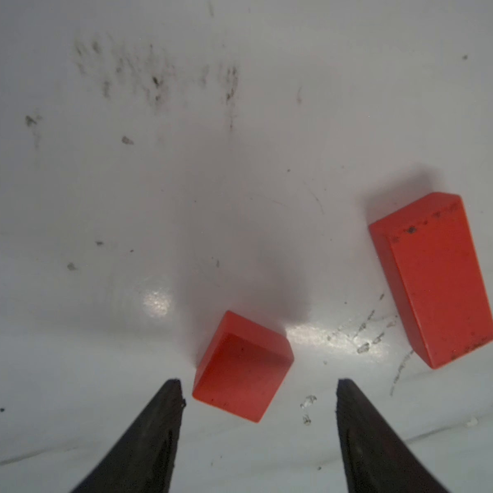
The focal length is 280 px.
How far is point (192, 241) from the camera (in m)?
0.11
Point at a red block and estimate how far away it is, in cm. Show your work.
Location: (421, 237)
Endpoints: (411, 203), (464, 353)
Span in the image = √((464 − 411)² + (353 − 203)²) = 159 px
True span ≈ 6.1 cm
Depth = focal length × true span / span in the image = 280 × 6.1 / 159 = 10.7 cm
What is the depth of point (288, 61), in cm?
9.4
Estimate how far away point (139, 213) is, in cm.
10.2
